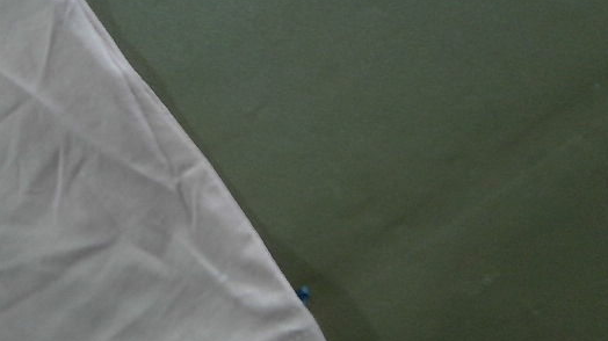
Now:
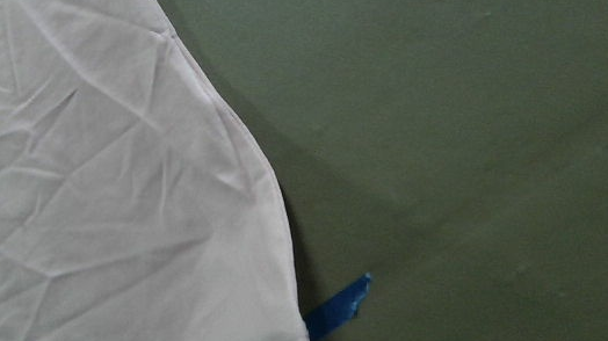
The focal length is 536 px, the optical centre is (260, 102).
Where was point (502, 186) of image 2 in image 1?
[467, 180]
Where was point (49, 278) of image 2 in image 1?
out of view
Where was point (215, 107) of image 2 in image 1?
[127, 81]
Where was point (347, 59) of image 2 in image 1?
[285, 27]
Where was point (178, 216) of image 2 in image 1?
[75, 216]
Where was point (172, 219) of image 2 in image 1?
[67, 220]
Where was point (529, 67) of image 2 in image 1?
[499, 39]
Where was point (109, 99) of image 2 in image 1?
out of view
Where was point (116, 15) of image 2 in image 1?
out of view
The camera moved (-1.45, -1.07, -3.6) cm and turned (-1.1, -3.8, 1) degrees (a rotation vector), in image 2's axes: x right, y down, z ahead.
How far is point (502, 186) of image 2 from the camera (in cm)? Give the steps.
Same point in image 1: (467, 180)
Lens distortion: small
Corrected for the turn = (467, 180) rotated by (1.1, 3.8, -1) degrees = (510, 168)
Shift in y = 168 − 186 = -18 px
Pixels from centre = 168 − 102 = 66 px
Depth = (focal length × move down − pixels from centre × move ahead) ÷ shift = (536 × (-1.07) − 66 × (-3.6)) ÷ (-18) = (-573.52 − (-237.6)) ÷ (-18) = -335.92 ÷ (-18) = 18.7 cm
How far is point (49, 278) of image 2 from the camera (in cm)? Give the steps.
Same point in image 1: out of view, so can't triangulate
Estimated depth ≈ 21.7 cm
